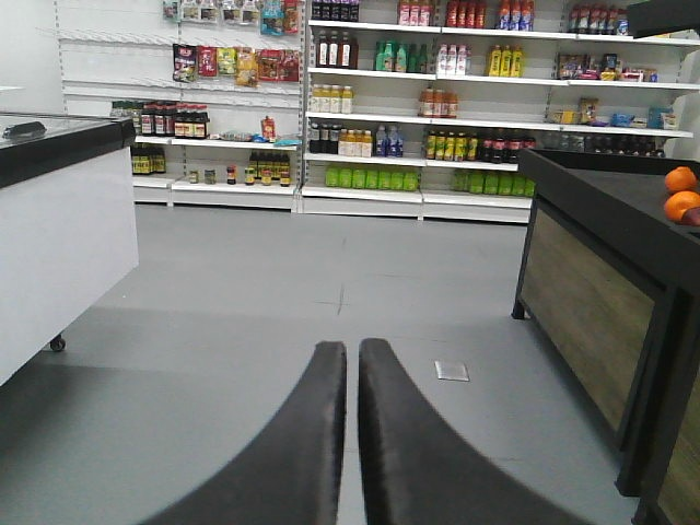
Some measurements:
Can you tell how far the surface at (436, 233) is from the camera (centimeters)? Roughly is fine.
I'd say 367 centimeters.

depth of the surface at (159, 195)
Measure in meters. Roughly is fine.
That's 3.96 meters.

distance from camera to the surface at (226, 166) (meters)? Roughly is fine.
Maybe 4.18 meters.

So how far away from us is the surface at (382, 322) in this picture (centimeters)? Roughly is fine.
Close to 235 centimeters.

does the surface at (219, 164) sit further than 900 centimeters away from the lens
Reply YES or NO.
NO.

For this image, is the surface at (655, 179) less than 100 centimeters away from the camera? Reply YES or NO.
NO.

